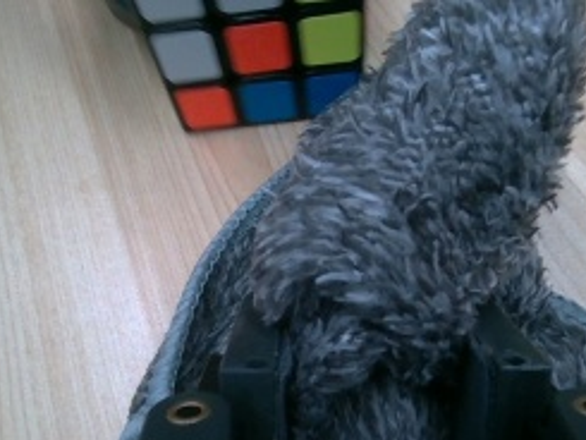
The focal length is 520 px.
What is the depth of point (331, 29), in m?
0.14
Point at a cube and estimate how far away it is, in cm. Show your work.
Pixel: (259, 58)
Edges: (159, 65), (359, 65)
Apparent size = 359 − 159 = 200 px
Actual size ≈ 5.5 cm
Distance from the camera = focal length × actual size / apparent size = 520 × 5.5 / 200 = 14.3 cm
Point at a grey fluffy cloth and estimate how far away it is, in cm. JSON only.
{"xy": [374, 245], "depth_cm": 7.9}
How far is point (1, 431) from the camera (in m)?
0.12
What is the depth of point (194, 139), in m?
0.16
